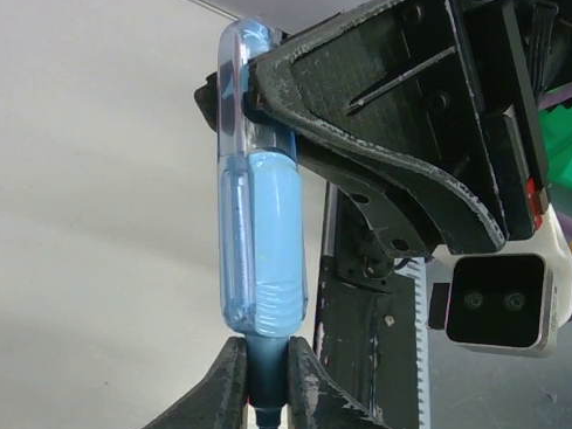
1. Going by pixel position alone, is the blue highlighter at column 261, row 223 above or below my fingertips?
above
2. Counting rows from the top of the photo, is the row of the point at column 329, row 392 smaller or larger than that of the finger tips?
larger
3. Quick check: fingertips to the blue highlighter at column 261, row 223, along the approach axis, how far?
about 1.3 centimetres
